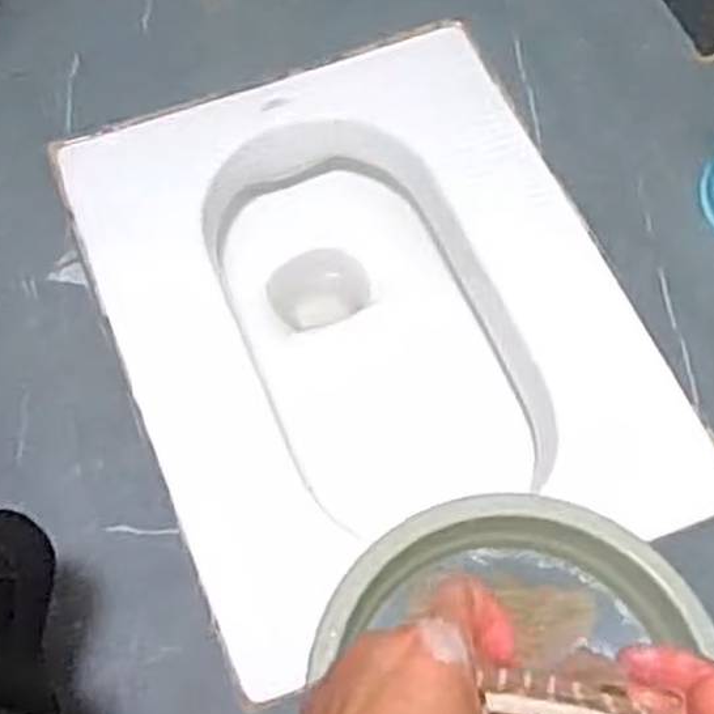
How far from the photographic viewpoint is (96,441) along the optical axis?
2.836 ft

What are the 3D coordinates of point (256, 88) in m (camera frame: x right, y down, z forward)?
(-0.099, -0.265, 1.015)

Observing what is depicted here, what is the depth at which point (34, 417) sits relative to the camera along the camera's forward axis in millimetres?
868

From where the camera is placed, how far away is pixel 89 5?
3.447 ft

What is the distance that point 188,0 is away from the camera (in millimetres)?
1063

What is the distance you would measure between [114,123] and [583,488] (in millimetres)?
555

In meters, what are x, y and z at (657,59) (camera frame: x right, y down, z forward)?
(0.304, -0.302, 1.052)

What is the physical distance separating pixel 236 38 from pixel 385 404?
0.404 m

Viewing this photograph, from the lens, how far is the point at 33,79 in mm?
1002

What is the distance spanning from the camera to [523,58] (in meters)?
1.051

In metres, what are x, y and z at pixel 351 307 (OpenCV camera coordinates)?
(-0.006, -0.053, 1.112)

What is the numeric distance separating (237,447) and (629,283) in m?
0.383

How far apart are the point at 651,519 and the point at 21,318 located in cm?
56.1

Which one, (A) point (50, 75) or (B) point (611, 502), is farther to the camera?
(A) point (50, 75)

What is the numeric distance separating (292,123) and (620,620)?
0.547 meters

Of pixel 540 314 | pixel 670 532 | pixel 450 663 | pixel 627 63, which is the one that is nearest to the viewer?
pixel 450 663

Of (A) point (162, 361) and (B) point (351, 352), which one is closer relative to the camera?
(A) point (162, 361)

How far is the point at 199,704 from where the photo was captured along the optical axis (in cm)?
80.2

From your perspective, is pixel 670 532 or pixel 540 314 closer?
pixel 670 532

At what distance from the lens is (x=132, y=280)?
93.1 centimetres

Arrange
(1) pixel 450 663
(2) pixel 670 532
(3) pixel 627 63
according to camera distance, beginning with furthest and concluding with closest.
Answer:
(3) pixel 627 63, (2) pixel 670 532, (1) pixel 450 663

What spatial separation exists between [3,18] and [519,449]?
0.665m

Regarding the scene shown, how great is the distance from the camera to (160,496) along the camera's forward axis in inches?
33.19
